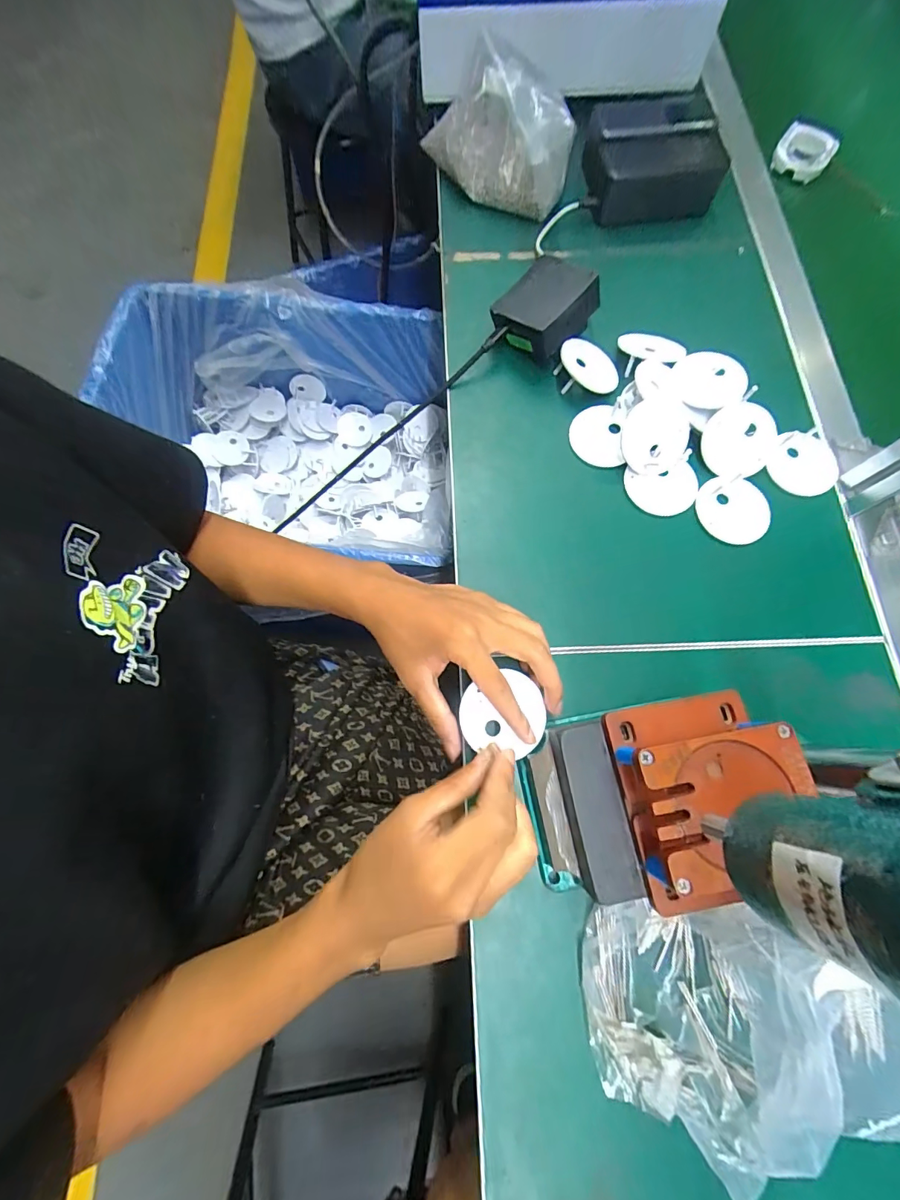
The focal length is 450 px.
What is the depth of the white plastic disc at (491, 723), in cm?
31.7
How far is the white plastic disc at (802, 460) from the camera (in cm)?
39.9
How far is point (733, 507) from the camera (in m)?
0.39
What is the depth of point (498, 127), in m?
0.41
